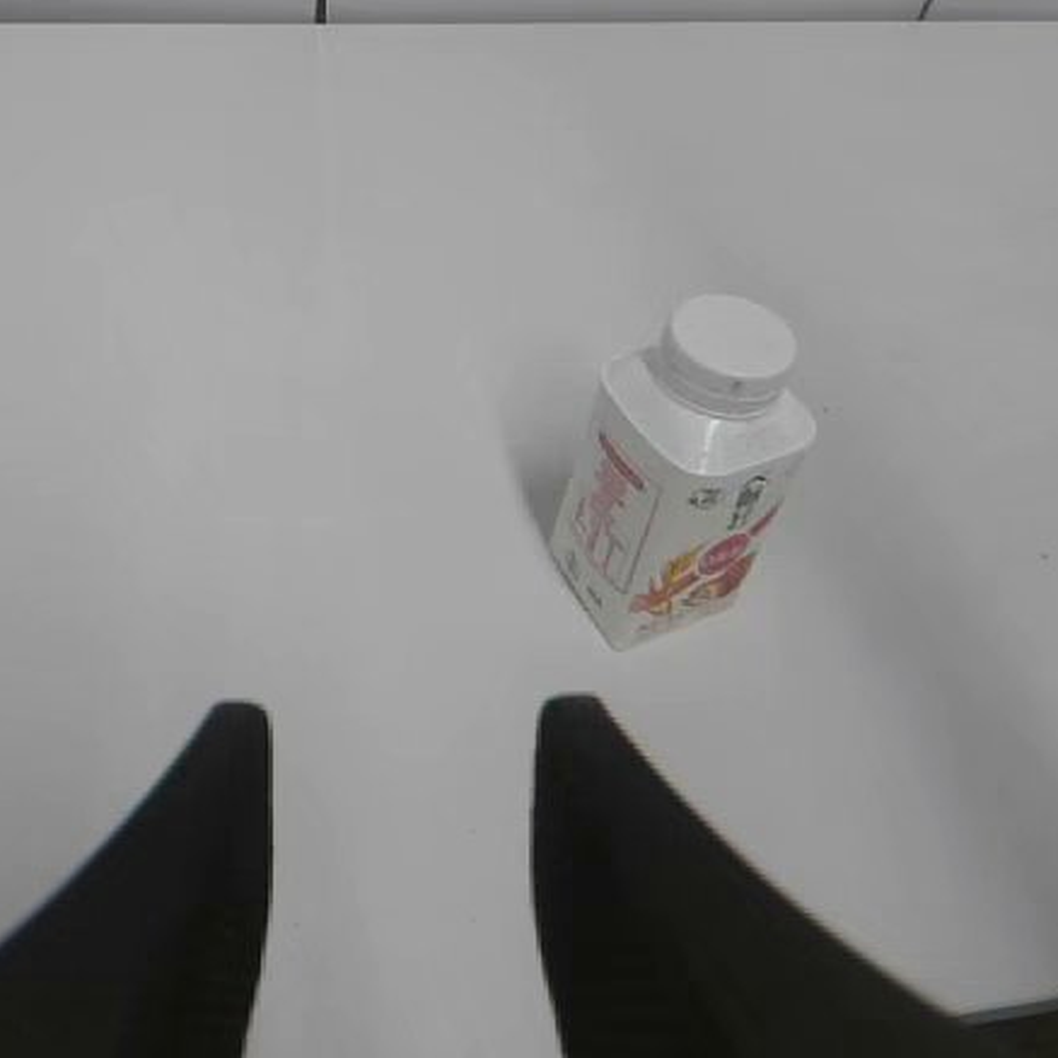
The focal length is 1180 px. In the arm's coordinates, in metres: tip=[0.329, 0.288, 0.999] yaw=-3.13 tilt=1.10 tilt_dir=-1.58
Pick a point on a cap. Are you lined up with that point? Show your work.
Cap: pixel (735, 349)
Where the gripper would land, going straight down: below the picture
Offset right in the picture ≈ 0.104 m
Offset up in the picture ≈ 0.201 m
Picture right, in the arm's axes = (cos(yaw), sin(yaw)) = (cos(-3.13), sin(-3.13)) = (-1.000, -0.012)
Picture up, in the arm's axes = (-sin(yaw), cos(yaw)) = (0.012, -1.000)
Move = offset right × picture right + offset up × picture up = 0.104 × (-1.000, -0.012) + 0.201 × (0.012, -1.000) = (-0.102, -0.202) m
Goal = tip + move = (0.329, 0.288) + (-0.102, -0.202) = (0.227, 0.086) m
Distance to move = √((-0.102)² + (-0.202)²) = 0.226 m
Lined up (within 0.02 m)? 0.226 ≥ 0.02, so no
